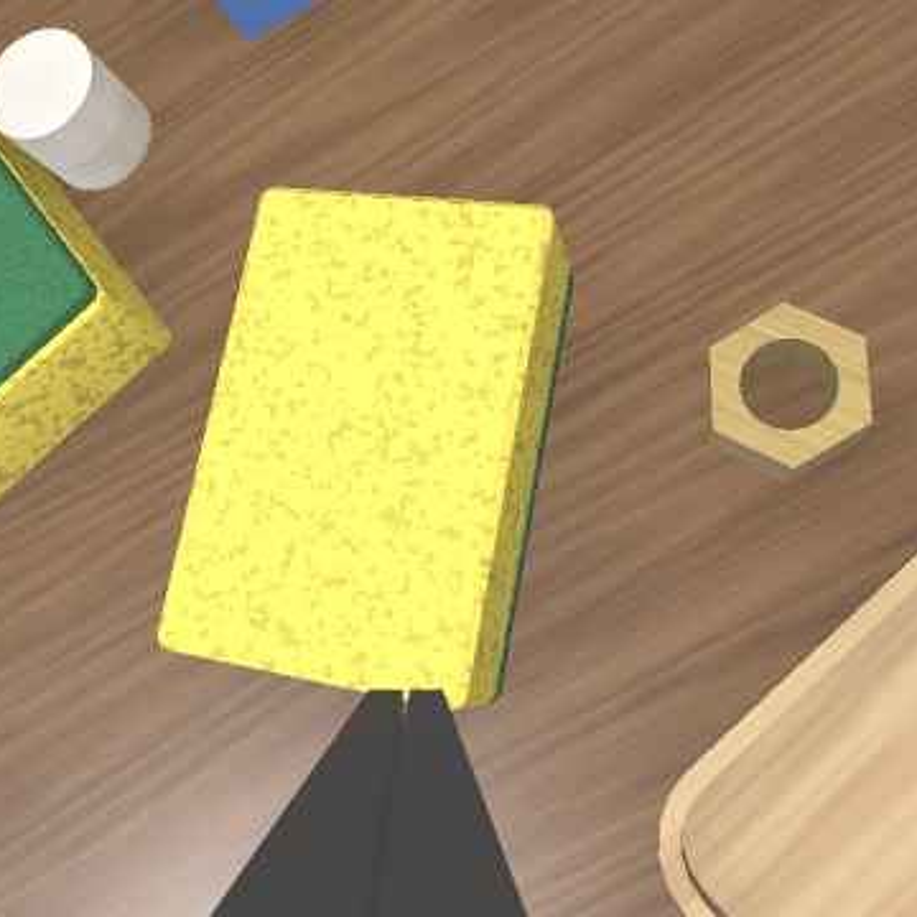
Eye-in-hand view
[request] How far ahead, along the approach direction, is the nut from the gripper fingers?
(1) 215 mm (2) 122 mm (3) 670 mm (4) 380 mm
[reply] 2
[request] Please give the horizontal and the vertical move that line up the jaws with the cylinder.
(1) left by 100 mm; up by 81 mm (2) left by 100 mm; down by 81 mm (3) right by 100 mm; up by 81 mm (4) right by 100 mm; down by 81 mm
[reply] 1
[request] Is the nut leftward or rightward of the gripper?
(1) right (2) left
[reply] 1
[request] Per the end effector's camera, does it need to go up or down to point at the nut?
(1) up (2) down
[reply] 1
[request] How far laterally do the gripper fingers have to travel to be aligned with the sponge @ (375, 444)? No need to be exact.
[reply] Left by 14 mm.
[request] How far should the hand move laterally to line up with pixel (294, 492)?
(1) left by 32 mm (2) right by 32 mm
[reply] 1
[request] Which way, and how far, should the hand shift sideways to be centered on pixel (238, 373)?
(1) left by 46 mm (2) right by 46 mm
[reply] 1
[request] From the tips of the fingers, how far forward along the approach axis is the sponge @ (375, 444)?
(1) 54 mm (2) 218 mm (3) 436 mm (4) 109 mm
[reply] 4
